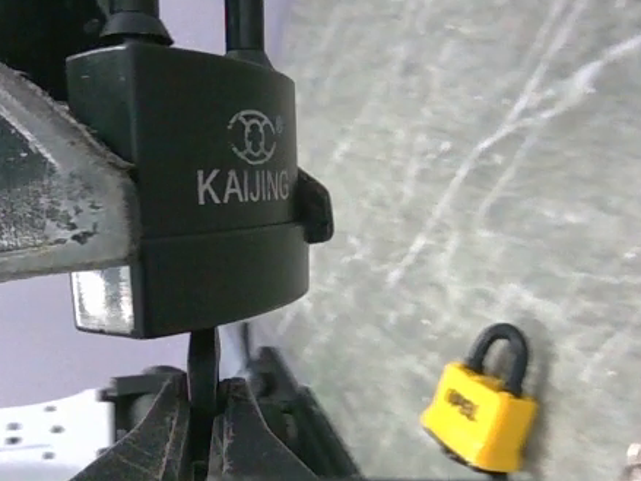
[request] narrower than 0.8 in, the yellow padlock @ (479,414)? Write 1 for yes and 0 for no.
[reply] 0
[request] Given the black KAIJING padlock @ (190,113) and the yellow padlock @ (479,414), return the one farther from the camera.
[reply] The yellow padlock.
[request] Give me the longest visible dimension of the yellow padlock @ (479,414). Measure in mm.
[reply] Approx. 64 mm.
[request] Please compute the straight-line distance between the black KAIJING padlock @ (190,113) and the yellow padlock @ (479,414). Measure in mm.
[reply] Approx. 229 mm.
